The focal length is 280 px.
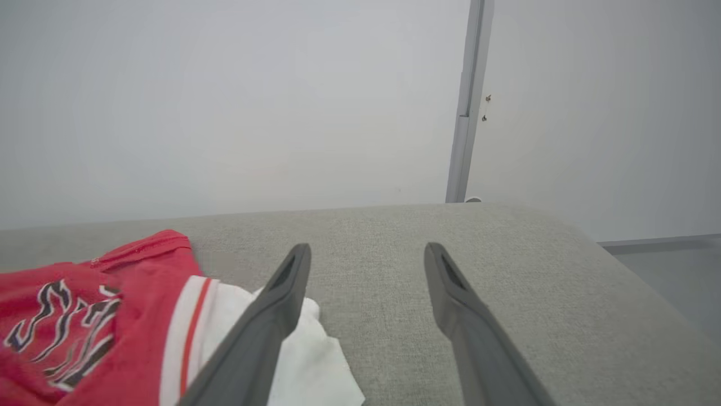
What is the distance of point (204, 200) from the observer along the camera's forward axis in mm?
559

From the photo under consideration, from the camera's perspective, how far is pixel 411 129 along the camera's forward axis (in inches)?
21.16

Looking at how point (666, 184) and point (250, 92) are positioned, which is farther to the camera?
point (666, 184)

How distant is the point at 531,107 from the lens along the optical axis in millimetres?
545

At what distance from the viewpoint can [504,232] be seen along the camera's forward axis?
1.088 ft

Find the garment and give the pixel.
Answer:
[102, 316]

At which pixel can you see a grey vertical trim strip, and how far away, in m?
(467, 102), 0.525 m

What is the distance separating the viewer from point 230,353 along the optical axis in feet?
0.21

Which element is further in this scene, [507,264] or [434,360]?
[507,264]

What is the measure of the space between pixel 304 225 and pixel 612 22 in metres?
0.67

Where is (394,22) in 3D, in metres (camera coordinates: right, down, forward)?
(0.061, -0.299, 0.455)

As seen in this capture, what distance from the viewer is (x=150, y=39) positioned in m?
0.43

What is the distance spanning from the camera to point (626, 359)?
0.618ft

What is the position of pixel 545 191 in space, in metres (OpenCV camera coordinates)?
(0.438, -0.025, 0.637)

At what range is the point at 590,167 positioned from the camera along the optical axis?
2.035ft

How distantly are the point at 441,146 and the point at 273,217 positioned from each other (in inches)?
14.24

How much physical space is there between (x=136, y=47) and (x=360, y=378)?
575mm

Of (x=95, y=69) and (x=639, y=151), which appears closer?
(x=95, y=69)

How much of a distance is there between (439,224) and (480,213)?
0.229 ft

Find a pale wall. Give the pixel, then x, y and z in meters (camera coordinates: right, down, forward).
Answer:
(225, 102), at (-0.234, -0.176, 0.482)
